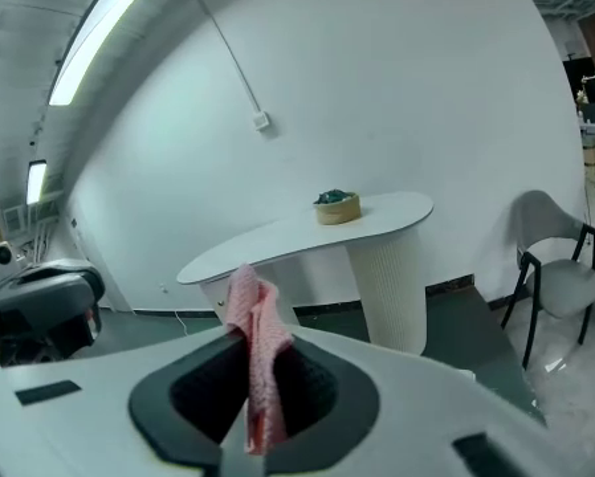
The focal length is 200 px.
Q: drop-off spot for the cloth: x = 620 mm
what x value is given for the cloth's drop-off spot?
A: 620 mm
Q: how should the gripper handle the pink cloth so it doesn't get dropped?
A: keep a firm grip on it
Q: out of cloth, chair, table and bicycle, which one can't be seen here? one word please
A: bicycle
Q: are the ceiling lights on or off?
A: the ceiling lights are on.
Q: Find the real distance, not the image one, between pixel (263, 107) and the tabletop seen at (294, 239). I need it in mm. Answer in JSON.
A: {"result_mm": 777}
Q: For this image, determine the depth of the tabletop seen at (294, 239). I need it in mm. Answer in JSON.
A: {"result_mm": 807}
